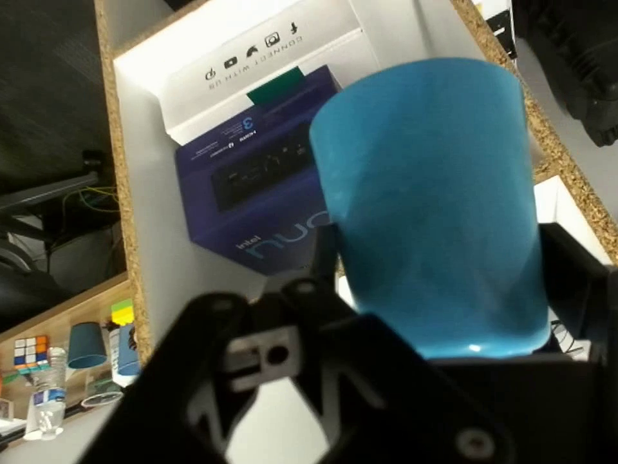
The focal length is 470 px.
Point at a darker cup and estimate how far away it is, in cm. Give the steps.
Position in the image: (85, 346)
Edges: (80, 322), (88, 368)
Size in pixels = sqrt((88 - 80)^2 + (368 - 322)^2) = 47 px
Actual size: about 9.8 cm
Distance = focal length * actual size / size in pixels = 470 * 9.8 / 47 = 98.0 cm
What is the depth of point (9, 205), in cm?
132.6
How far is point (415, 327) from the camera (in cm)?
13.4
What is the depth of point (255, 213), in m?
0.41
